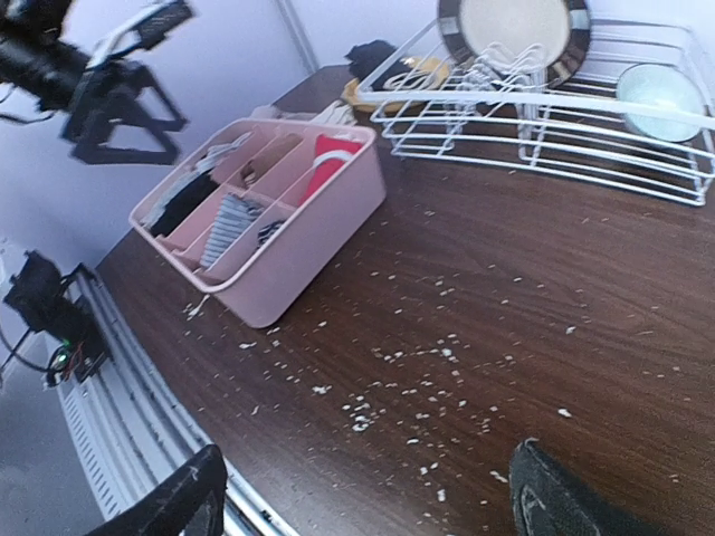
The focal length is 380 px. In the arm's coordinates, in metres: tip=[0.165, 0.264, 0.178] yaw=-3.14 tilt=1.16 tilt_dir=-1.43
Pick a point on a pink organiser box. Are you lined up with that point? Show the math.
Pink organiser box: pixel (254, 279)
Going straight down, the gripper lands at: (450, 508)
Error right in the image ≈ -0.136 m
Error up in the image ≈ 0.185 m
Image right, in the arm's axes = (cos(yaw), sin(yaw)) = (cos(-3.14), sin(-3.14)) = (-1.000, -0.002)
Image up, in the arm's axes = (-sin(yaw), cos(yaw)) = (0.002, -1.000)
Move = error right * image right + error up * image up = -0.136 * (-1.000, -0.002) + 0.185 * (0.002, -1.000) = (0.136, -0.185) m
Goal = tip + move = (0.165, 0.264) + (0.136, -0.185) = (0.301, 0.079) m
Distance to move = sqrt(0.136^2 + (-0.185)^2) = 0.230 m
Lined up (within 0.02 m)? 0.230 >= 0.02, so no
